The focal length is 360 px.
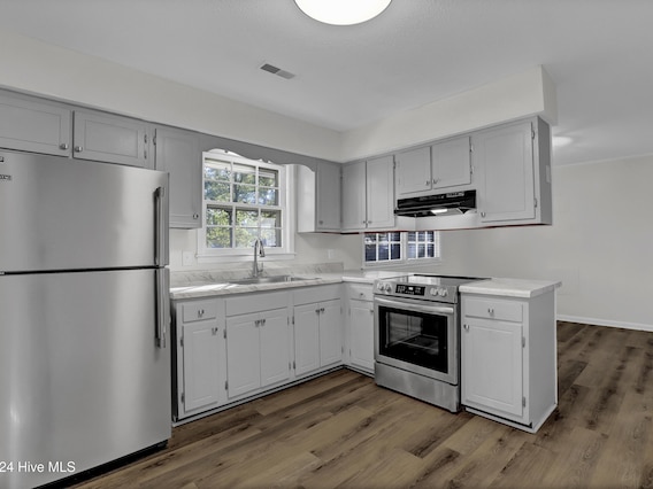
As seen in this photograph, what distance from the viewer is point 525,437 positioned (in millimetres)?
2303

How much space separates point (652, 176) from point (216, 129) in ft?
18.7

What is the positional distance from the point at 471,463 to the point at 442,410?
660mm

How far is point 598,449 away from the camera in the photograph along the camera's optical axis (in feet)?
7.04

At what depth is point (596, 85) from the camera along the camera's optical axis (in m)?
2.91

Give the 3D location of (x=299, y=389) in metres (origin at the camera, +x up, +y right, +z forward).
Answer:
(-1.25, -0.23, 3.15)

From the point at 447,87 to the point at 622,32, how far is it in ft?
3.79

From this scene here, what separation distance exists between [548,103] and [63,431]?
3768mm

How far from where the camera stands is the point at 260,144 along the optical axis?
350 cm

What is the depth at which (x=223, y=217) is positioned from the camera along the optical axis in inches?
141

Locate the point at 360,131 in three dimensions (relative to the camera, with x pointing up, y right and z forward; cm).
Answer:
(126, 38, 402)

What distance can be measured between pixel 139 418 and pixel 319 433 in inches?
43.3

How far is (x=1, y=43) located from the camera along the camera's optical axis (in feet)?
7.39

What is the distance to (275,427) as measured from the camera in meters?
2.51

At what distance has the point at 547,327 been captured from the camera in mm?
2642

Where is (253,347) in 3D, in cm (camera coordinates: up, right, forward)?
(-82, -58, 291)

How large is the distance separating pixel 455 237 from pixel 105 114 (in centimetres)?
566

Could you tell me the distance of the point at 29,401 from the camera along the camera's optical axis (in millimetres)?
1859

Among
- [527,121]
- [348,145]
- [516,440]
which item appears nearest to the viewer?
[516,440]

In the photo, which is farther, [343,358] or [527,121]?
[343,358]

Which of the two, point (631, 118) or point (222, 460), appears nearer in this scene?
point (222, 460)

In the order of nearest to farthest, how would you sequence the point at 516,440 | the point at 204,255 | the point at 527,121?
the point at 516,440 < the point at 527,121 < the point at 204,255

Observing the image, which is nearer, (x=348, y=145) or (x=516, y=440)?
(x=516, y=440)
